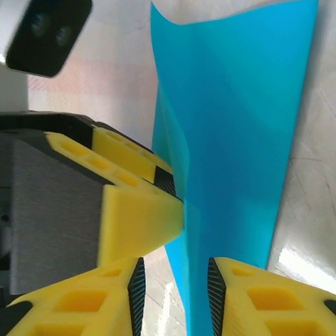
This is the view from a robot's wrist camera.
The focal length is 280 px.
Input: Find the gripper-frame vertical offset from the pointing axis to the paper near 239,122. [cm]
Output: Should be 3.7 centimetres up.
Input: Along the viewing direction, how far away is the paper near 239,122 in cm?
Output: 11.8 centimetres, roughly.
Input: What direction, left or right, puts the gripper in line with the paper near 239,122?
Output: Right, judging by the image.
